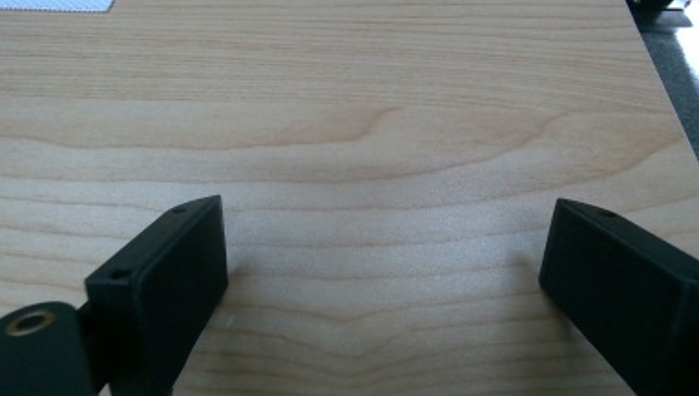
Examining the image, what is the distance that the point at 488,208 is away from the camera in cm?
11.0

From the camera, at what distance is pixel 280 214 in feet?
0.35

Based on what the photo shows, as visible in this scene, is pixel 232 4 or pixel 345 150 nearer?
pixel 345 150

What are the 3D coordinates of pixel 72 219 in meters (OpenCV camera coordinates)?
(-0.075, 0.006, 0.106)

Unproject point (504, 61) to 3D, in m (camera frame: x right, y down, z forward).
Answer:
(0.053, -0.047, 0.137)

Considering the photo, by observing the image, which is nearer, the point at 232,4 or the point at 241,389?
the point at 241,389

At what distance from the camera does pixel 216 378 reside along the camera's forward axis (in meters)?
0.09

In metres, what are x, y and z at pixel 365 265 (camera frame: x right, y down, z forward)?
(0.004, 0.017, 0.101)

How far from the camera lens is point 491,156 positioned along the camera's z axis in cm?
11.8

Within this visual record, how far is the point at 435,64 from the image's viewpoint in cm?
13.6

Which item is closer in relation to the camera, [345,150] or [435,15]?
[345,150]

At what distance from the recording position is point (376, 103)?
12.7 cm

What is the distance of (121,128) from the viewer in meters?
0.12

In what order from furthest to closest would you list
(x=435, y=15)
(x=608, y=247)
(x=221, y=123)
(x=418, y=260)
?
(x=435, y=15) → (x=221, y=123) → (x=418, y=260) → (x=608, y=247)

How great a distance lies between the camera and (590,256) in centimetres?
7.5

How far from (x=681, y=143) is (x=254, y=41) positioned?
0.464 feet

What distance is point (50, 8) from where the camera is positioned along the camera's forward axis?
148mm

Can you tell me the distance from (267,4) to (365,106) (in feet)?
0.20

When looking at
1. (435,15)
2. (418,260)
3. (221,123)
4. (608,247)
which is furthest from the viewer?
(435,15)

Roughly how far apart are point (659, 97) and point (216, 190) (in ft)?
0.47

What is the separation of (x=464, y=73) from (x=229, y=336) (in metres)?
0.11

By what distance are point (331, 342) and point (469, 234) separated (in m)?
0.05

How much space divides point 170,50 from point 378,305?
0.370ft
